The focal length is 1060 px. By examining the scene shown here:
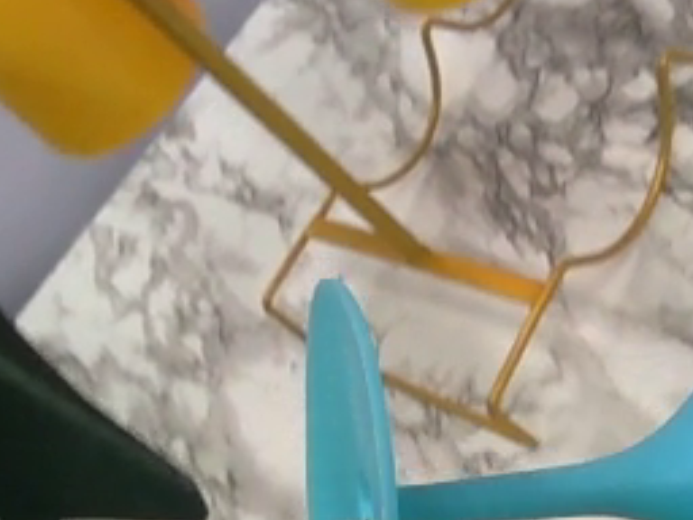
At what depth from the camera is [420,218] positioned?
0.57 m

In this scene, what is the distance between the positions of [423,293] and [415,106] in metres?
0.13

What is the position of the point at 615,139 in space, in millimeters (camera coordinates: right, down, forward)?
(130, -57, 514)

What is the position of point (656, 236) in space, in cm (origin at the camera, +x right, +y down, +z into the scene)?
(13.9, -1.0, 47.1)

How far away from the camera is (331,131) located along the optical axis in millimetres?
655

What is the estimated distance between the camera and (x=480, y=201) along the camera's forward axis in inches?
21.58

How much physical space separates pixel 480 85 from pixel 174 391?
24.6cm

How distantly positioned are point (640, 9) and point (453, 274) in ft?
0.60

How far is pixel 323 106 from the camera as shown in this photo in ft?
2.20

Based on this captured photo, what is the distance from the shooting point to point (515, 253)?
517mm

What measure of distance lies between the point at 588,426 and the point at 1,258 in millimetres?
506

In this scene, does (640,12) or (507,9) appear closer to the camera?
(640,12)

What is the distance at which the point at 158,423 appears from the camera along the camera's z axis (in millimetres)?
621

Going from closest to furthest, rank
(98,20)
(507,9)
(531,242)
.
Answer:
(98,20) → (531,242) → (507,9)

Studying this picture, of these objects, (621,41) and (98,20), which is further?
(621,41)

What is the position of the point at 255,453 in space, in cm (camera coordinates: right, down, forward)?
(-4.8, 10.2, 55.9)

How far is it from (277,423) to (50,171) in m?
0.33

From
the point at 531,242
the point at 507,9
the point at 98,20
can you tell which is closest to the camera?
the point at 98,20

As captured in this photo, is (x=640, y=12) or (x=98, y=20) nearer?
(x=98, y=20)

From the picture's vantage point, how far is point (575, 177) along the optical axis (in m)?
0.52

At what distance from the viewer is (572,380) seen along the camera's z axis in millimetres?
460

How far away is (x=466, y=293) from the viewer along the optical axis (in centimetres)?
52.4

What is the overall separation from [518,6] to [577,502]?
471 mm
